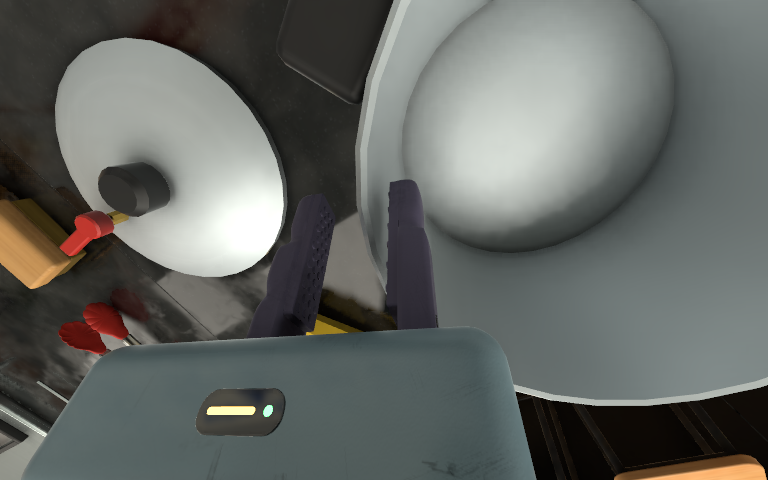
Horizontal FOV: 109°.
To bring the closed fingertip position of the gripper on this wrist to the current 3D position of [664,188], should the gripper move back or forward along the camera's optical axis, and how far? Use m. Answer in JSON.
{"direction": "forward", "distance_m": 0.072}

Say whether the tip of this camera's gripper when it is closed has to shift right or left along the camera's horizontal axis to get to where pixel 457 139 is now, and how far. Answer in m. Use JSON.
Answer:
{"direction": "right", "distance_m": 0.053}

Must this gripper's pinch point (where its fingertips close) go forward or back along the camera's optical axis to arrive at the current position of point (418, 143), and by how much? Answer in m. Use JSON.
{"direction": "forward", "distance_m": 0.098}

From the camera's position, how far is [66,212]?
0.291 m

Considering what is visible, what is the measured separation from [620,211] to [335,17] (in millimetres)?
244

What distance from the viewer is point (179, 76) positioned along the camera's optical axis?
204 mm

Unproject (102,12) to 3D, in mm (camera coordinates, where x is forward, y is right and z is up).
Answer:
(206, -212, 171)

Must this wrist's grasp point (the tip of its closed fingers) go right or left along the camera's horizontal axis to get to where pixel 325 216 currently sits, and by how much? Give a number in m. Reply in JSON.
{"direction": "left", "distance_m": 0.028}

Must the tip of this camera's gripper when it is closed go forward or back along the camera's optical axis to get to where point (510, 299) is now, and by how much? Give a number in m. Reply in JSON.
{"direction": "forward", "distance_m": 0.071}

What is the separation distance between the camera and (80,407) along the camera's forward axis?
2.48 inches

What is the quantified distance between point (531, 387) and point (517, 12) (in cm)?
22.0

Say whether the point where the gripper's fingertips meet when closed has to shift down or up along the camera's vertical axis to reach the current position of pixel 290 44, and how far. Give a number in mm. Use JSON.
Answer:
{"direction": "up", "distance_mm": 45}

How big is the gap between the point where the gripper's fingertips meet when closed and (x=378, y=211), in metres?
0.009

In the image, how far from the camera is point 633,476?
0.700 metres

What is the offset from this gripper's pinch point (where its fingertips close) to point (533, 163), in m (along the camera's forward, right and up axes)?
(0.095, 0.113, 0.041)

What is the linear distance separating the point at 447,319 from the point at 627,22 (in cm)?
21.5

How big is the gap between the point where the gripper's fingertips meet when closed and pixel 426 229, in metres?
0.104

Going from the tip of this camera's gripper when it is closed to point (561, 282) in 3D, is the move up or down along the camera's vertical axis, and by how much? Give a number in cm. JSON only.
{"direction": "down", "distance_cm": 5.0}

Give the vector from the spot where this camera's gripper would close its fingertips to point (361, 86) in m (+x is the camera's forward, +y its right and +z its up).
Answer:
(-0.025, -0.011, 0.033)

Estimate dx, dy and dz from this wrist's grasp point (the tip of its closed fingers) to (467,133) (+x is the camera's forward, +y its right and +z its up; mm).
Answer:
(91, 60, 62)
